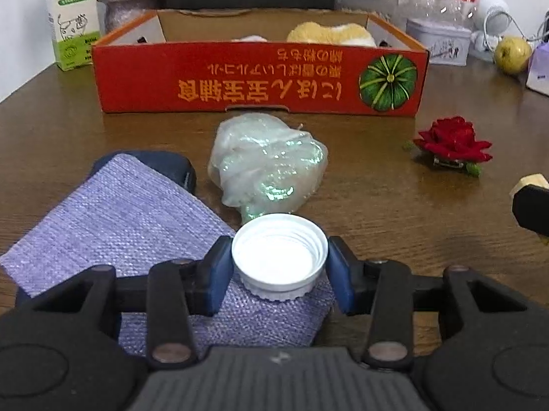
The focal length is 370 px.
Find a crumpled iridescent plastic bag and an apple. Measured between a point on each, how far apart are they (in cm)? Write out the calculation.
Crumpled iridescent plastic bag: pixel (265, 163), depth ~ 18.9 cm
Apple: pixel (513, 54), depth ~ 52.2 cm
Offset across the image ~ 43.9 cm
Depth offset = 52.2 - 18.9 = 33.3 cm
Distance = sqrt(offset across the image**2 + depth offset**2) = sqrt(43.9**2 + 33.3**2) = 55.1 cm
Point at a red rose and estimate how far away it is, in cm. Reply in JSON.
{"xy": [453, 138], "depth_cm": 26.0}
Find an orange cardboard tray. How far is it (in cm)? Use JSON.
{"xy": [258, 79], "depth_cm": 33.6}
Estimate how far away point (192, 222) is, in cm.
17.3
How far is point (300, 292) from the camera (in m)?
0.140
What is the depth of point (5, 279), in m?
0.160
